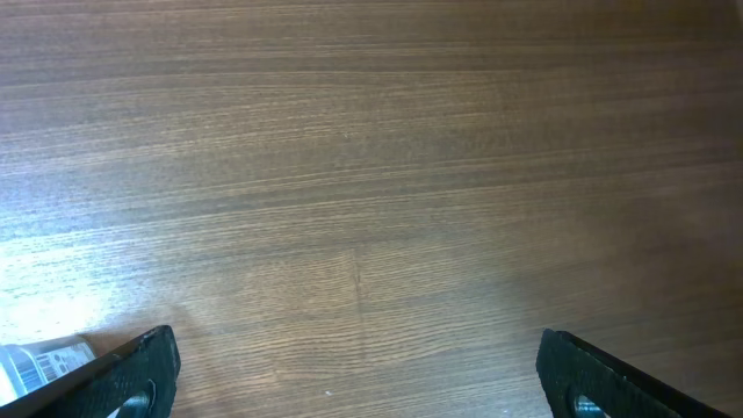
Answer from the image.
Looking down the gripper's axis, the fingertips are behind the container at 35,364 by 9 cm.
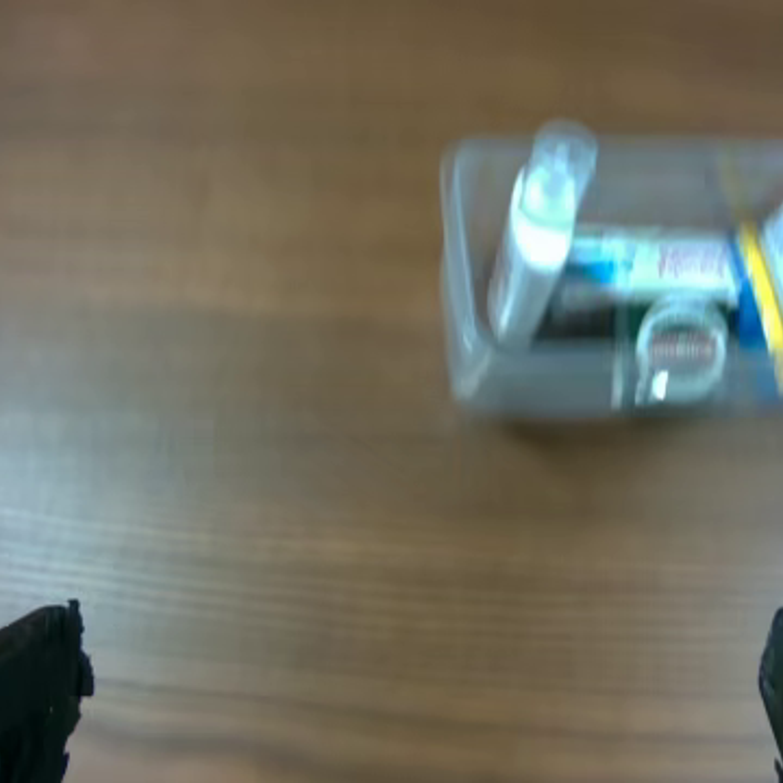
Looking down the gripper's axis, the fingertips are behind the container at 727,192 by 36 cm.
